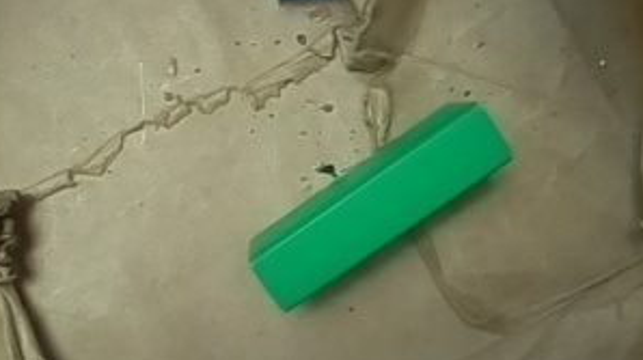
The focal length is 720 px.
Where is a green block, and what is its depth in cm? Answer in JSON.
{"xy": [456, 147], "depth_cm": 15.3}
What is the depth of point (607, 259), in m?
0.182
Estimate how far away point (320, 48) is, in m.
0.179
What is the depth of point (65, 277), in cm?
18.4
